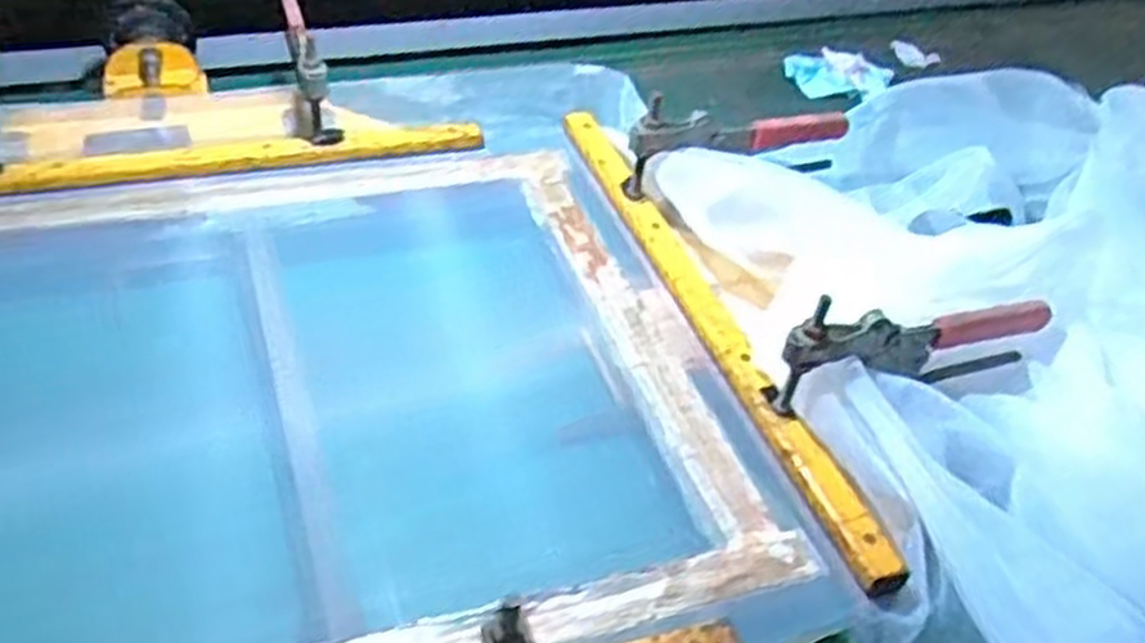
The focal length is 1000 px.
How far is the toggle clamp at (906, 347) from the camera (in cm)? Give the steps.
Edges: (764, 388), (1046, 324)
Actual size ≈ 21.3 cm
Size in the image = √((1046 − 764)² + (388 − 324)²) = 289 px
Distance = focal length × actual size ÷ size in the image = 1000 × 21.3 ÷ 289 = 73.7 cm
